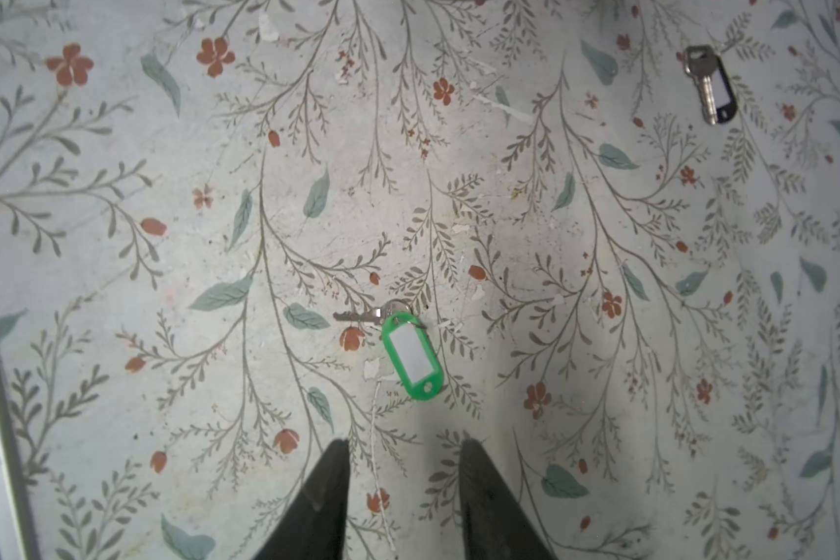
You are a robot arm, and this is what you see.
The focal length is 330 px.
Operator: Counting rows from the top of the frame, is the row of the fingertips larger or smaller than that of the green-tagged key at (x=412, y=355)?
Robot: larger
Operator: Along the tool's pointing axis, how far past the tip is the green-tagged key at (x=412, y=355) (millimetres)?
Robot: 79
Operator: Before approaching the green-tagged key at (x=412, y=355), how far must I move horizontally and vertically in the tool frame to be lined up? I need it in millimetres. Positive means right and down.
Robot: (5, 32)
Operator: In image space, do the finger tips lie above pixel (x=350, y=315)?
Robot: no
